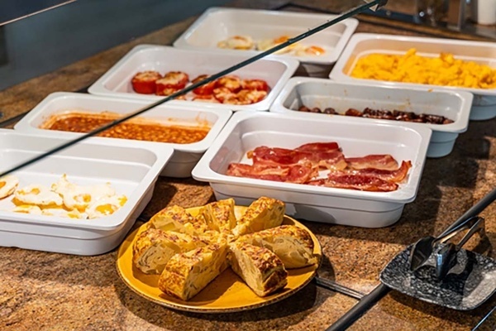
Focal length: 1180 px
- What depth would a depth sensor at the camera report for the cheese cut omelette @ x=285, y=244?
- 5.0 feet
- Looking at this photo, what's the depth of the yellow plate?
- 4.9 feet
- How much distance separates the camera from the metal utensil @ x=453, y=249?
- 5.0 feet
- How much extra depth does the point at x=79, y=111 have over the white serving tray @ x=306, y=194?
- 0.9 feet
